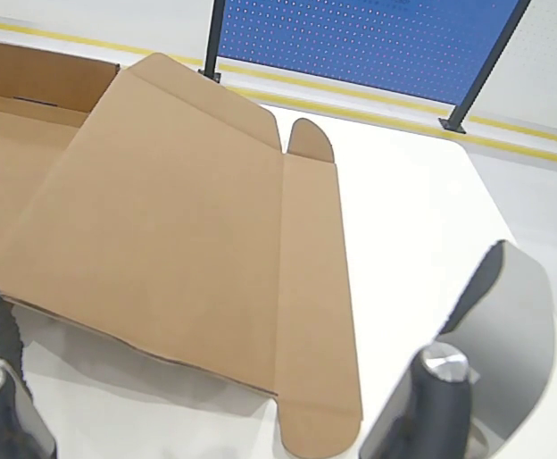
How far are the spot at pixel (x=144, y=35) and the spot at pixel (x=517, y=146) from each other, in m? 2.16 m
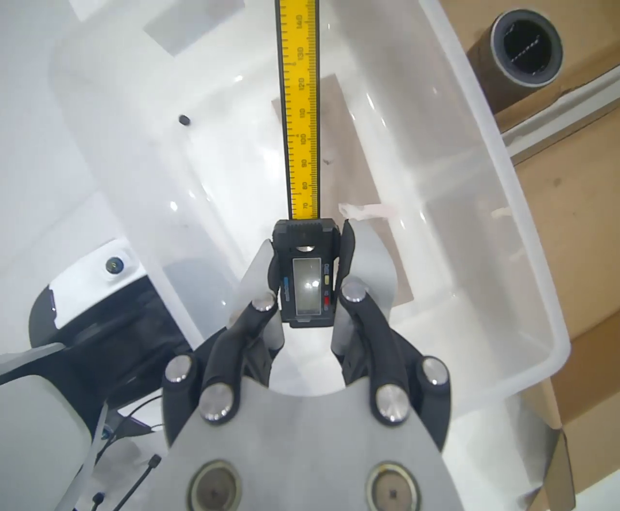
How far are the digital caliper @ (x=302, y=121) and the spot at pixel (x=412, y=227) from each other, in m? 0.15 m
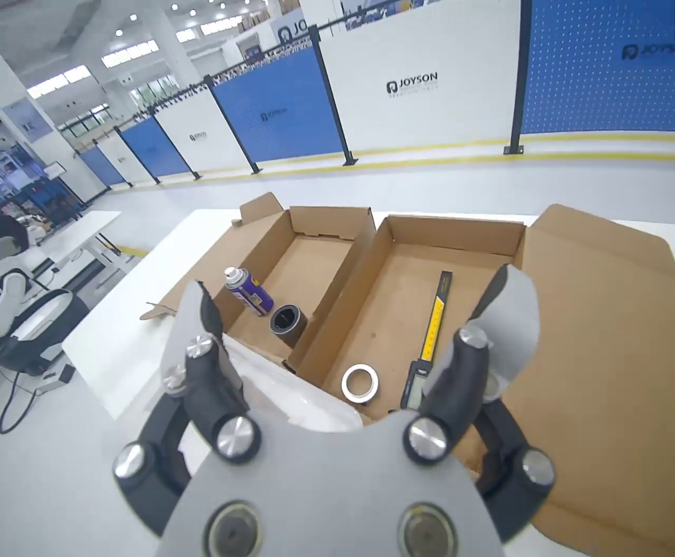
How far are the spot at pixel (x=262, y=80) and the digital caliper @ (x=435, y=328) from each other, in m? 2.94 m
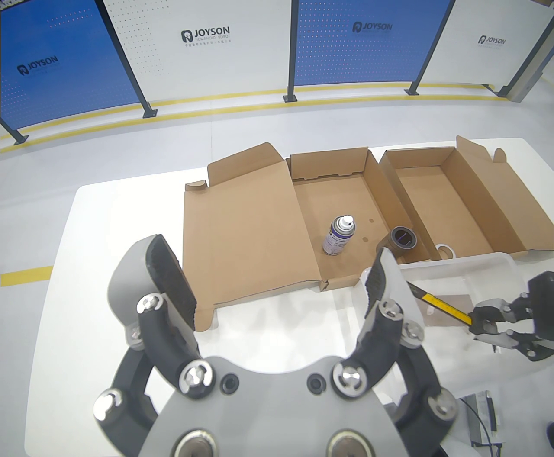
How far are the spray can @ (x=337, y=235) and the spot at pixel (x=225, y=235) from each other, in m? 0.23 m
